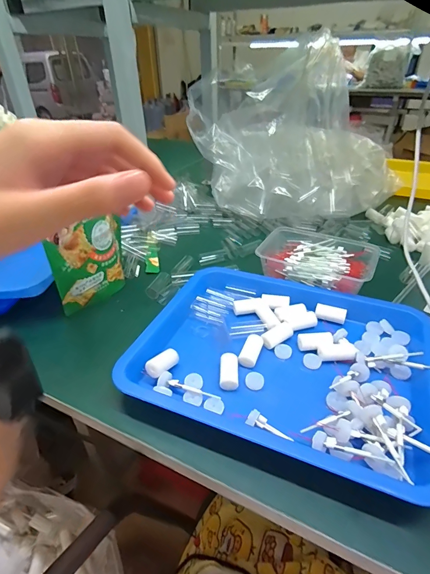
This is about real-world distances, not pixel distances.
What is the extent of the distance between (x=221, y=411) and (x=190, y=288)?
19.7cm

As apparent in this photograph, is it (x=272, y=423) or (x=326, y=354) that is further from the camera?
(x=326, y=354)

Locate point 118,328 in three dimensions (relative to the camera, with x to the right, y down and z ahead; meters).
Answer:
(-0.138, 0.060, 0.480)

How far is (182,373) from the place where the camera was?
390 mm

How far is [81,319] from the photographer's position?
49.4 centimetres

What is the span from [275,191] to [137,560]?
89.4 cm

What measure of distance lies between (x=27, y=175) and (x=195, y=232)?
0.549m

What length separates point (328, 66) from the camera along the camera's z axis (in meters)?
0.693

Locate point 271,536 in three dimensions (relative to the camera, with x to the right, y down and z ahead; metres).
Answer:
(0.077, 0.339, 0.459)

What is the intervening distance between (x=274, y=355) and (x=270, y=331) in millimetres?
33

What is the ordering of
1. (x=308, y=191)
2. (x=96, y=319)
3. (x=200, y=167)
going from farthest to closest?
(x=200, y=167)
(x=308, y=191)
(x=96, y=319)

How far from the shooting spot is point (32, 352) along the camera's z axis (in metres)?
0.406

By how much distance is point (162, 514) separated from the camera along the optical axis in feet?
2.769

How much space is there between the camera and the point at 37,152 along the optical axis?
15.8cm

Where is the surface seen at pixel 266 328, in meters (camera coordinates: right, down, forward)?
(0.067, 0.054, 0.441)

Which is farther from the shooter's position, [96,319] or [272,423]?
[96,319]

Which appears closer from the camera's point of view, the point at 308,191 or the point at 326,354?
the point at 326,354

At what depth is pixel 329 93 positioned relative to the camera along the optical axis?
2.352ft

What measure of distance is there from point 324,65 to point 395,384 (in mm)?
644

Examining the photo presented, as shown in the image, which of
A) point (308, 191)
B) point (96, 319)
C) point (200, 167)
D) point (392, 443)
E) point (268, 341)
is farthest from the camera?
point (200, 167)

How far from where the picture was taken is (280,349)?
42.2 centimetres

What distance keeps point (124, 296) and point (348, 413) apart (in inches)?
14.16

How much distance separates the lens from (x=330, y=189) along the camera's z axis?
2.202 feet
